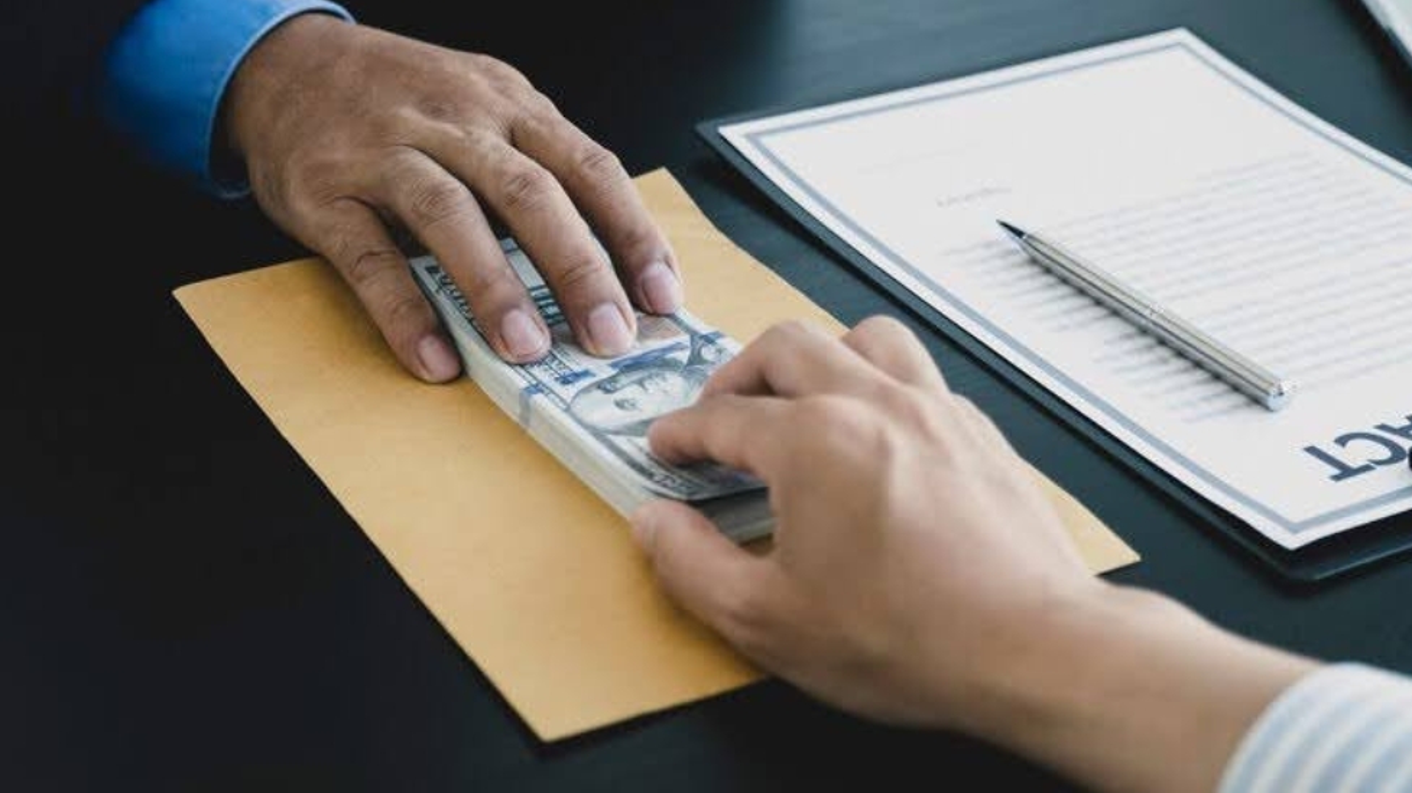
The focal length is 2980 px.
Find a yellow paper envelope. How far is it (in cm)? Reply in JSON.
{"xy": [503, 488], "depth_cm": 91.6}
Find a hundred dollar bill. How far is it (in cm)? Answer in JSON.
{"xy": [609, 400], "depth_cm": 93.9}
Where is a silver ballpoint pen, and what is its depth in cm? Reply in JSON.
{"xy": [1155, 319], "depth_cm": 98.5}
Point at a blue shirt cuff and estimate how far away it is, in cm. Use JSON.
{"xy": [192, 64], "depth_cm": 108.9}
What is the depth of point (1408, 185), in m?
1.10
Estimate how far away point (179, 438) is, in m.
0.94
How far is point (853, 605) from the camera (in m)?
0.82
